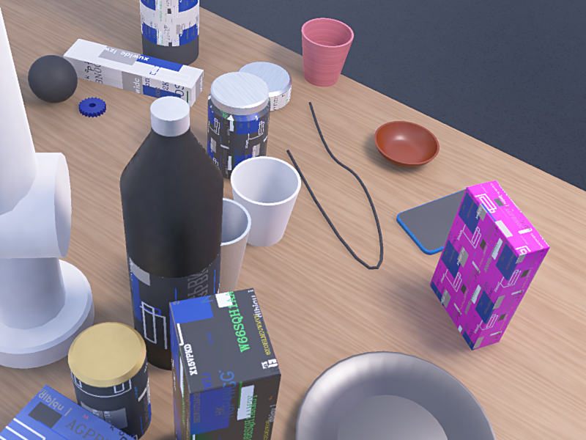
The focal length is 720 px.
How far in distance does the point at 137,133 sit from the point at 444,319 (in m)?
0.489

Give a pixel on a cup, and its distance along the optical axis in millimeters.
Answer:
(266, 188), 900 millimeters

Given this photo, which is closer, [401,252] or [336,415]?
[336,415]

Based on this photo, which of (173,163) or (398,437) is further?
(398,437)

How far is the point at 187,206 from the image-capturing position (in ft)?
1.941

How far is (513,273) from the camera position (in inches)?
28.24

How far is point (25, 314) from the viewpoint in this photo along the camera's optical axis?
71.8 centimetres

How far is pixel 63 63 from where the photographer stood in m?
1.001

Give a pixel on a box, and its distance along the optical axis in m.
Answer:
(223,368), 0.523 m

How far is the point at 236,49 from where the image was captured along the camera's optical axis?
3.852 feet

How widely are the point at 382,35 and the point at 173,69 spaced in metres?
1.696

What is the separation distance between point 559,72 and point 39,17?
195.2cm

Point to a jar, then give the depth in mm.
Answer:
(237,119), 885 mm

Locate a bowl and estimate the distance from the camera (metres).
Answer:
(406, 144), 1.046 metres

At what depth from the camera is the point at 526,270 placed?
72.2 centimetres

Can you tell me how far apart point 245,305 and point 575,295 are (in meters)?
0.501

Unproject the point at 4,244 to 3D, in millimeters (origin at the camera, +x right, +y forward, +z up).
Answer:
(-249, 625, -21)

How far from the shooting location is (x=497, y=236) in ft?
2.365

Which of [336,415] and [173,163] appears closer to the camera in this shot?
[173,163]

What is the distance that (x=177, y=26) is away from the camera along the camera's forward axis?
42.20 inches

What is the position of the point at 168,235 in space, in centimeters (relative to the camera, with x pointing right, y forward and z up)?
(-10.4, 60.6, -1.3)
